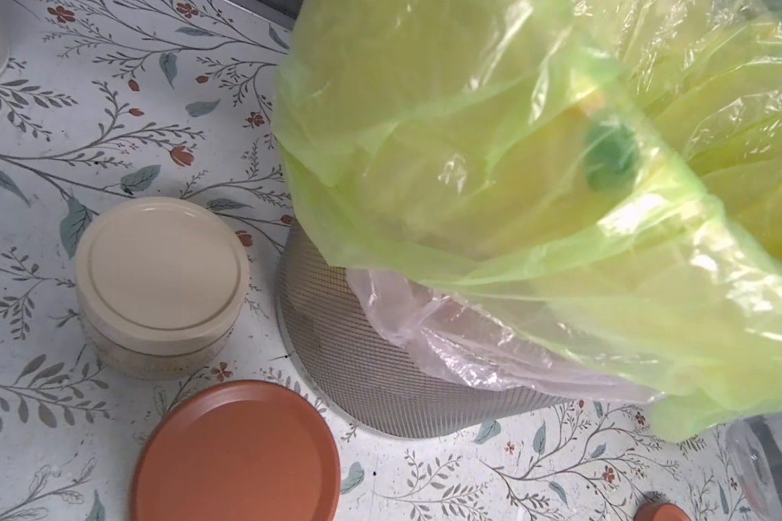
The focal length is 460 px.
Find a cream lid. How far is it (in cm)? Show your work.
Pixel: (159, 255)
Endpoints: (162, 197), (162, 355)
Size in pixels = 355 - 197 = 158 px
Physical size ≈ 8.0 cm
Distance from the camera = focal length × physical size / size in pixels = 460 × 8.0 / 158 = 23.3 cm
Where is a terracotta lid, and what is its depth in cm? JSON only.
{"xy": [236, 473], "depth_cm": 18.7}
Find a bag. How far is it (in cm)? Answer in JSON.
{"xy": [567, 136], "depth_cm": 10.6}
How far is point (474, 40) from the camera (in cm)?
10.2
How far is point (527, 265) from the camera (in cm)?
11.6
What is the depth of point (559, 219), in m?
0.113
